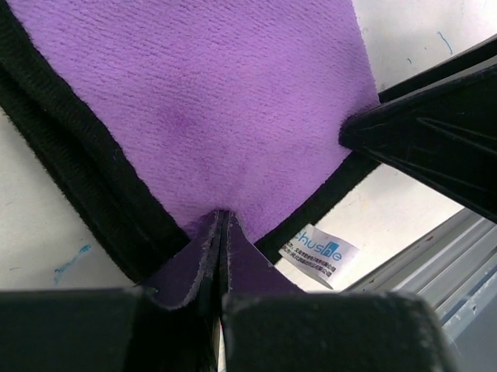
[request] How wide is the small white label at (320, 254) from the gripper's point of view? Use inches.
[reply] Roughly 0.8 inches.
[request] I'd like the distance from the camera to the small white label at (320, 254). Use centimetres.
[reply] Roughly 14.9 centimetres.
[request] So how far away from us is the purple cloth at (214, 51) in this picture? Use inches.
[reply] Roughly 5.1 inches.
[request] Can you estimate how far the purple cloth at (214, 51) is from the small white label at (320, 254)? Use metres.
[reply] Roughly 0.093 metres.
